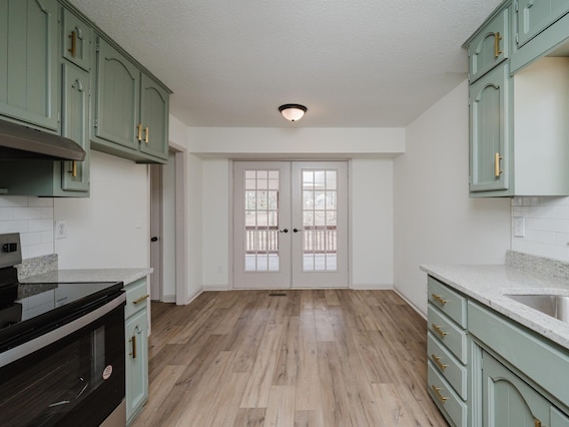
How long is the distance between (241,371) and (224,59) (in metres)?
2.44

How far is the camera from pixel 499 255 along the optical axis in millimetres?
2004

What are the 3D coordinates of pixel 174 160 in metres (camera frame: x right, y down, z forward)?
(-1.48, -0.71, 3.88)

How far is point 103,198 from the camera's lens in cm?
237

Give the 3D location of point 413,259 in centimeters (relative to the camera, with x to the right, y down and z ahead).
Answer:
(167, 59, 357)

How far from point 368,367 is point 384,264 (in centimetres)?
233

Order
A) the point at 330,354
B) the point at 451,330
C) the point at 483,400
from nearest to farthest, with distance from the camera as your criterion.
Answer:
the point at 483,400 → the point at 451,330 → the point at 330,354

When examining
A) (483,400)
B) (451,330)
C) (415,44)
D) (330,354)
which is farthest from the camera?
(330,354)

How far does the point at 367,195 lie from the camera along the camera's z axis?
4368mm

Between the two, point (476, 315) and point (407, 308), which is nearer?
point (476, 315)

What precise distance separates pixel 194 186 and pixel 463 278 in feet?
11.7

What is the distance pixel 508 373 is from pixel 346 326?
203 cm

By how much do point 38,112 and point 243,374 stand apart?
2.13 m

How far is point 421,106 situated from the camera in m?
3.06

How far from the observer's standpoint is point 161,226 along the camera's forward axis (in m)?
3.93

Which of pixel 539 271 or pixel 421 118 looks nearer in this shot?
pixel 539 271

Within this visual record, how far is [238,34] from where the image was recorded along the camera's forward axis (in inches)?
72.1

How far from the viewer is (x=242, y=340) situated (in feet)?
9.21

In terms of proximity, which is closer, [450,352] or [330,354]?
[450,352]

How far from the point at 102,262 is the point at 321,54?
2361mm

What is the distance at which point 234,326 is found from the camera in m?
3.14

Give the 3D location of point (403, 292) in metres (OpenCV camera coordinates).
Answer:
(1.69, 1.12, 3.93)

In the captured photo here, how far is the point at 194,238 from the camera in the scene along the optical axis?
4130 mm
